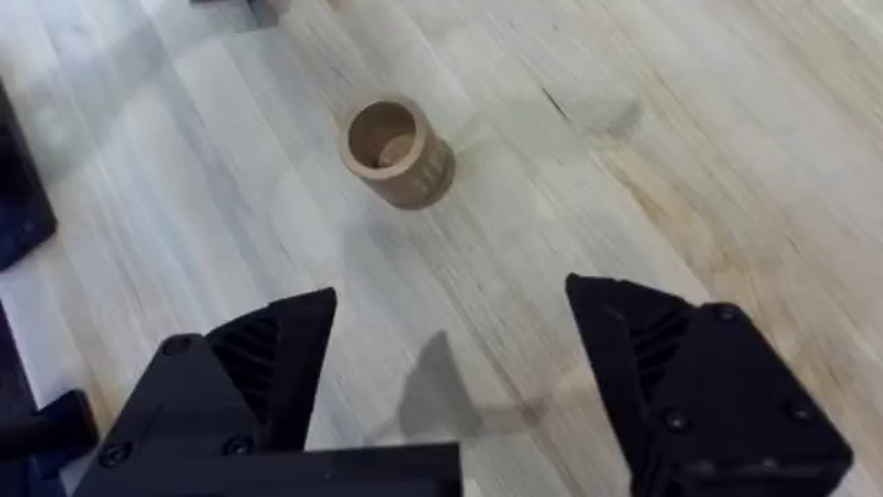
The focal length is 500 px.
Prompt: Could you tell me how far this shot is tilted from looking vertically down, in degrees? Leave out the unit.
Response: 17

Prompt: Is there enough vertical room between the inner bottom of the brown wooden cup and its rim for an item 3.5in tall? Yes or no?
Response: no

